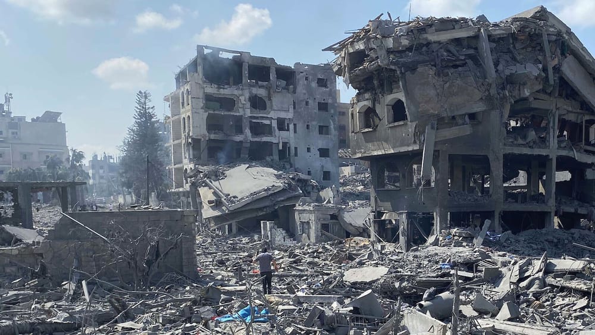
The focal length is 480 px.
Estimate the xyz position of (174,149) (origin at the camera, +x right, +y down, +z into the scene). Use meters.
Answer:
(-12.05, -1.74, 46.38)

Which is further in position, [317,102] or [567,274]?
[317,102]

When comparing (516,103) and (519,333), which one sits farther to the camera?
(516,103)

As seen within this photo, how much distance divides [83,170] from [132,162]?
2257 centimetres

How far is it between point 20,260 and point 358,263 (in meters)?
11.3

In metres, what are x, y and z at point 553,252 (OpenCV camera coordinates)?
(10.37, 3.45, 19.28)

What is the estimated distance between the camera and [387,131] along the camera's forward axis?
2403 centimetres

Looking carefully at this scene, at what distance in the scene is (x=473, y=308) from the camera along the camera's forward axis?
1190 cm

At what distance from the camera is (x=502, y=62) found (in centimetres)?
2194

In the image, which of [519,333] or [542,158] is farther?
[542,158]

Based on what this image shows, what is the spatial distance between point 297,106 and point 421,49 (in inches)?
969

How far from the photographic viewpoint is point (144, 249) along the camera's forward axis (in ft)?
47.7

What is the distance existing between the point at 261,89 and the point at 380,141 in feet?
67.9

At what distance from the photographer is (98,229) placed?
47.9ft

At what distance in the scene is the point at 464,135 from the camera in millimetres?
22234

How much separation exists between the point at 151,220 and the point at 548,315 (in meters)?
11.3

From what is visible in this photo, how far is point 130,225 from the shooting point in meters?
14.8

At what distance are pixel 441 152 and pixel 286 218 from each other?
42.7 feet

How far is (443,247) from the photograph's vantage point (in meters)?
18.9

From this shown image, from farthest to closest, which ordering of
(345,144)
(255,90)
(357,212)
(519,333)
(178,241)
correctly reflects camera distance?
(345,144) > (255,90) > (357,212) > (178,241) > (519,333)

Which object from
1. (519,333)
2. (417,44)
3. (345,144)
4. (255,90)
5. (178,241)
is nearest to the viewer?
(519,333)

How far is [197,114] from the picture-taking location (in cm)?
4019

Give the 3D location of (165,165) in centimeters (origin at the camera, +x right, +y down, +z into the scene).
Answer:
(-1795, -24, 6444)
